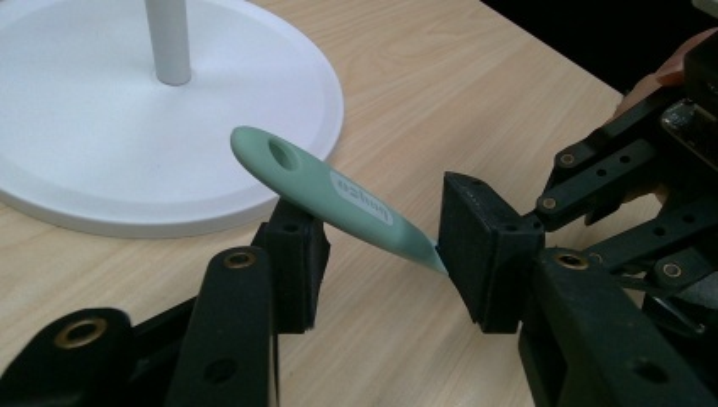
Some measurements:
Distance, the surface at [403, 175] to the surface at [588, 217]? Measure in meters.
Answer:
0.105 meters
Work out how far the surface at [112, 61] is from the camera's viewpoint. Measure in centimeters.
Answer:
21.1 centimeters
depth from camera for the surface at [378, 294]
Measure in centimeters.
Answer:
18.6 centimeters
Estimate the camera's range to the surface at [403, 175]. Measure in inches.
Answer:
9.4 inches
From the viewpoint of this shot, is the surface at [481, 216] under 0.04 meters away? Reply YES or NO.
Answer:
NO
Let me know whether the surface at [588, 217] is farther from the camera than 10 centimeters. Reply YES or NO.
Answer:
YES
